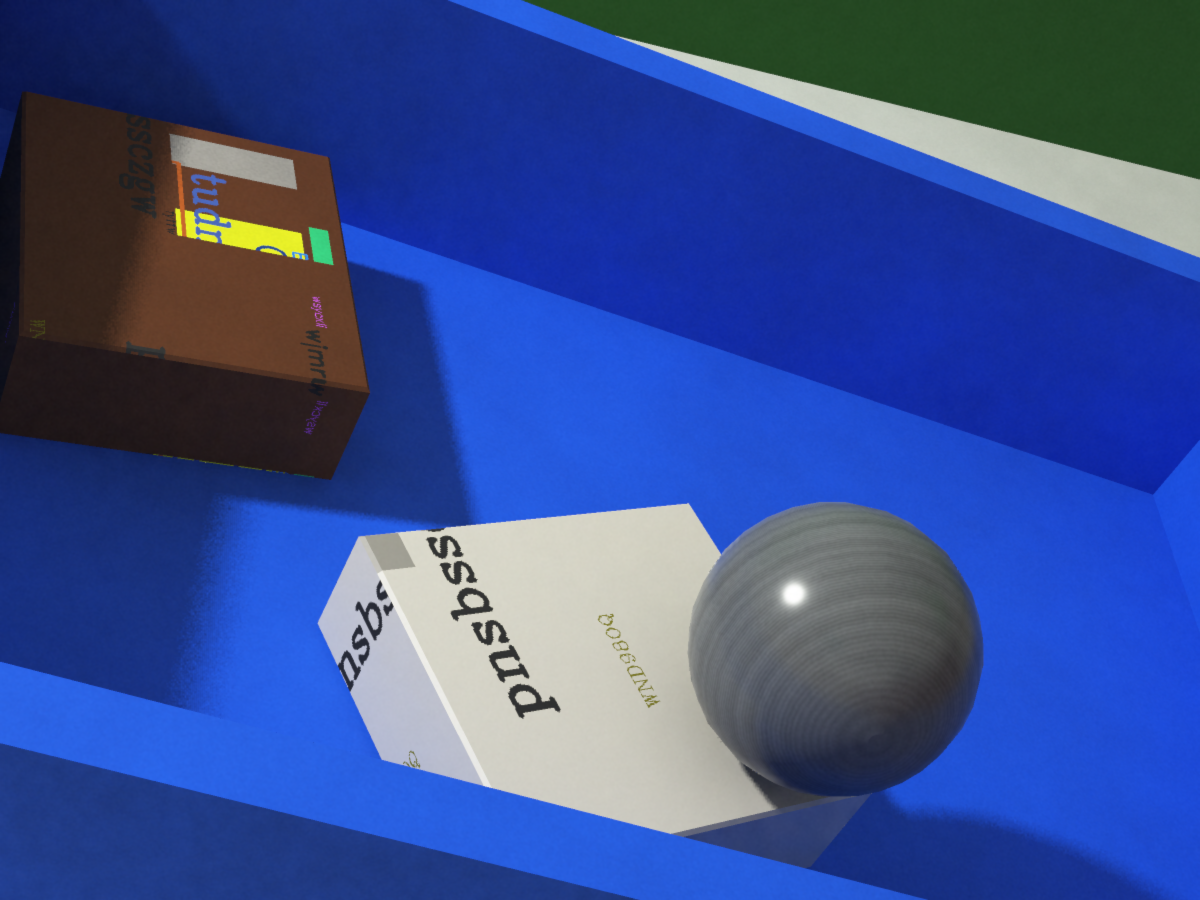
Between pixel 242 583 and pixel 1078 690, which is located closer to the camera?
pixel 242 583

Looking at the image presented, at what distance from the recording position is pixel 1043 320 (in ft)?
1.697

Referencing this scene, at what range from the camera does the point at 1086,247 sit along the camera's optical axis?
0.501 m

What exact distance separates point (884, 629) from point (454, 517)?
0.129 meters

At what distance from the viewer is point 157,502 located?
39.6 centimetres

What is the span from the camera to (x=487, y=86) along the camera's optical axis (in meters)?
0.466

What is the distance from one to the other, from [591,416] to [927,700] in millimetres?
163

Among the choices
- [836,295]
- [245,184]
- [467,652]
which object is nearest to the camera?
[467,652]

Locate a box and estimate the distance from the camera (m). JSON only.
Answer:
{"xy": [174, 293], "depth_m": 0.400}

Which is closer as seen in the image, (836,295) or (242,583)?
(242,583)

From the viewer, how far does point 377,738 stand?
371 mm

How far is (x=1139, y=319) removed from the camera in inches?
20.36

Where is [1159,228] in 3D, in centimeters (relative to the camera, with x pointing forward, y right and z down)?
(70.7, 21.3, -8.4)

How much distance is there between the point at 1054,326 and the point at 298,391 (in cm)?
22.7

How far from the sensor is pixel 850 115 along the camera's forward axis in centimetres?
66.9

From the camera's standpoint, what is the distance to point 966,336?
1.708 ft

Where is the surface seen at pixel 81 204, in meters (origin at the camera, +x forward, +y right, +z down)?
(0.408, -0.114, -0.054)

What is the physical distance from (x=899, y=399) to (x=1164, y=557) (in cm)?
9.0
